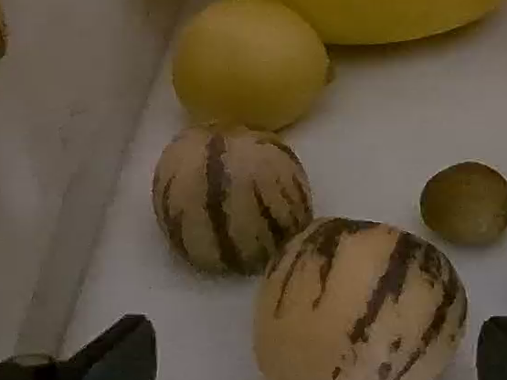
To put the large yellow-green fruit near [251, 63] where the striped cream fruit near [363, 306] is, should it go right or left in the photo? right
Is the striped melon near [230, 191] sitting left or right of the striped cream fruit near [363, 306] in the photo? left
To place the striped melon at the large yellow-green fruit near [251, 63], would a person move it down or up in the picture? up
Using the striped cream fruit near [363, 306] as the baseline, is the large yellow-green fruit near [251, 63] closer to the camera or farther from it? farther
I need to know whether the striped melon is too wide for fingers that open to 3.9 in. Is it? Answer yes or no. no
